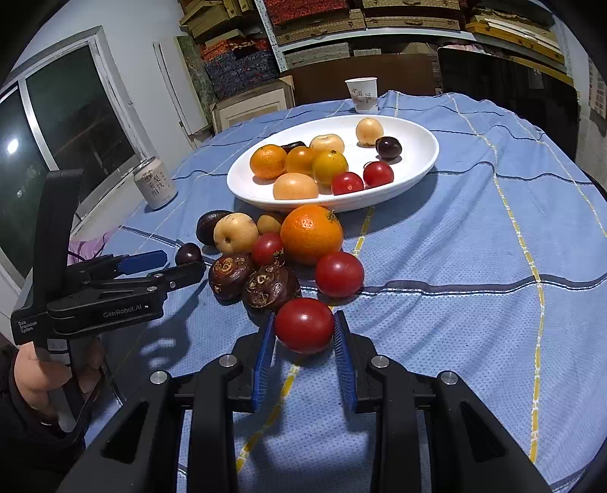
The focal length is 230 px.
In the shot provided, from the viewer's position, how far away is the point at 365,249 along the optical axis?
0.177 meters

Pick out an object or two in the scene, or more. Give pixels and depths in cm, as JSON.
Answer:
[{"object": "paper cup", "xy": [362, 94], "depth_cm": 40.7}, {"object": "white plate", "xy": [417, 151], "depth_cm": 23.1}, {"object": "blue checked tablecloth", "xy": [474, 265], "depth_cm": 13.7}, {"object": "red tomato", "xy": [303, 324], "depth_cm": 10.8}]

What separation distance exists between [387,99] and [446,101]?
0.160 meters

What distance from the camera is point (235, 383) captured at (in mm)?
68

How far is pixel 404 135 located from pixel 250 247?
248 mm

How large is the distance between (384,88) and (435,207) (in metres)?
1.231

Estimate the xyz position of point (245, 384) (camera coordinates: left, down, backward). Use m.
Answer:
(0.020, 0.041, -0.067)

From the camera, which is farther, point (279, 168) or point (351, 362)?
point (279, 168)

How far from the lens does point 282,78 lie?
1.088 m

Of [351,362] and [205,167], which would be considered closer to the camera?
[351,362]

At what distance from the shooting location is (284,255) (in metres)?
0.165

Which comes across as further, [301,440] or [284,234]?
[284,234]

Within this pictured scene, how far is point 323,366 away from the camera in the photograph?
122 mm

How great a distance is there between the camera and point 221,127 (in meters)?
1.392

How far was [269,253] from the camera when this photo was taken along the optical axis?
171 mm

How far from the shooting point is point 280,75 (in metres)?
1.112

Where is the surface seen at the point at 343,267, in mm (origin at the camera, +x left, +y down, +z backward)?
(-23, 5, -141)

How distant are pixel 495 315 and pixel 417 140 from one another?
0.225 metres
